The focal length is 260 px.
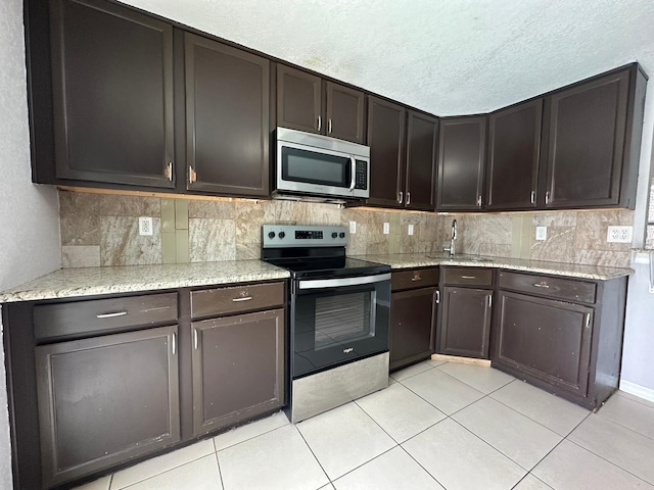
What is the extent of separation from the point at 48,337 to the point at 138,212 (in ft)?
2.73

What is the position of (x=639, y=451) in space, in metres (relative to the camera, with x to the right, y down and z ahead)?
(1.71, 1.13, 1.44)

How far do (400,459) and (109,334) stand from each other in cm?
154

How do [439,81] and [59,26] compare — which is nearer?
[59,26]

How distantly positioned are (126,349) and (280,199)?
1.30 m

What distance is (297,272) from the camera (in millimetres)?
1560

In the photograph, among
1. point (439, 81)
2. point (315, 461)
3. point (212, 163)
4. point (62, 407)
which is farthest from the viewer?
point (439, 81)

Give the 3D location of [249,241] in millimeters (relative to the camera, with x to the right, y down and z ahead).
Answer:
(-592, -27, 2021)

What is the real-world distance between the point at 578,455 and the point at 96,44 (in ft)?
10.7

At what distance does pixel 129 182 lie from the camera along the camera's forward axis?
140cm

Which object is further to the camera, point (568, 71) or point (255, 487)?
point (568, 71)

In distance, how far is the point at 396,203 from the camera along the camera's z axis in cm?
240

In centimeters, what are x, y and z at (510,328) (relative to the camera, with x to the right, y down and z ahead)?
(152, 69, 218)

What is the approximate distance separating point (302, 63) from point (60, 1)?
4.03 feet

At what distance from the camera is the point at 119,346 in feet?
3.97

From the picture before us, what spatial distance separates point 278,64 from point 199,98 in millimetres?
592

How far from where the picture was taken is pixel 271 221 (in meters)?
2.10

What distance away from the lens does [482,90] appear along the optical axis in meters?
2.12

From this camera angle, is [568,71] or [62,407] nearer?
[62,407]

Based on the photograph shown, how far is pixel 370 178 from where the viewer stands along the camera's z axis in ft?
7.27

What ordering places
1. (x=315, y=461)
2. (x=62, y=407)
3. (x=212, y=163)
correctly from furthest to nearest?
(x=212, y=163), (x=315, y=461), (x=62, y=407)

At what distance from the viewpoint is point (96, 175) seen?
133 cm

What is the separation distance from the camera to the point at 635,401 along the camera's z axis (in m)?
1.88
